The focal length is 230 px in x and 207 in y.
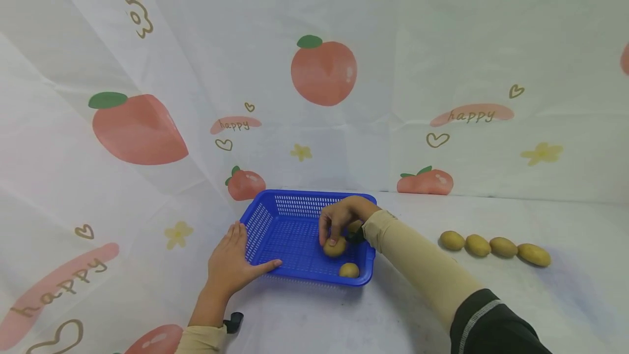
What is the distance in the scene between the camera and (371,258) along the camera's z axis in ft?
1.531

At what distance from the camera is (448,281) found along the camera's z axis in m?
0.347

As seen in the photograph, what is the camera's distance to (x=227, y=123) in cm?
66.7

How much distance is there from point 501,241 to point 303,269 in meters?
0.464

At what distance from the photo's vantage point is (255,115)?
25.43 inches

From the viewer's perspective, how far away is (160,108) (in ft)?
1.415

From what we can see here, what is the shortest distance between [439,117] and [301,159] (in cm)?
40.1

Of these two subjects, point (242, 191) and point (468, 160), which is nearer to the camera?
point (468, 160)

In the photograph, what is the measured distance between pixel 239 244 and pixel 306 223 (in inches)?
8.89

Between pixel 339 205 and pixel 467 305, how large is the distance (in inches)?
11.48

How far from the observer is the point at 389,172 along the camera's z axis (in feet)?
2.256

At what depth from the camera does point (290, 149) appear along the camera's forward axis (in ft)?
2.344

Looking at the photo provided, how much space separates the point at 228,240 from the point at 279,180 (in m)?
0.335

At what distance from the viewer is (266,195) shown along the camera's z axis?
2.210 feet

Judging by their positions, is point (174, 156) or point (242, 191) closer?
point (174, 156)

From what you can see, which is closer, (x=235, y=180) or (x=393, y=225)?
(x=393, y=225)

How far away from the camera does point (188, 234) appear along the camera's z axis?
0.557 meters

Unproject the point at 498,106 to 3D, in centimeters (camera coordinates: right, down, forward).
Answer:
(38.7, -16.6, 48.9)

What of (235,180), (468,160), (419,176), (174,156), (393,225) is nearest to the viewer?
(393,225)

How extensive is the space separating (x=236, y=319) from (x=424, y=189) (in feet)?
2.022

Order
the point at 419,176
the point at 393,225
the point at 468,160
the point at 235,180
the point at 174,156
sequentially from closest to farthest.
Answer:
1. the point at 393,225
2. the point at 174,156
3. the point at 468,160
4. the point at 419,176
5. the point at 235,180

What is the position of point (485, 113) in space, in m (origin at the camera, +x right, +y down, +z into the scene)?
(0.369, -0.155, 0.503)

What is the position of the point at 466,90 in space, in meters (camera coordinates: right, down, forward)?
(0.308, -0.198, 0.473)
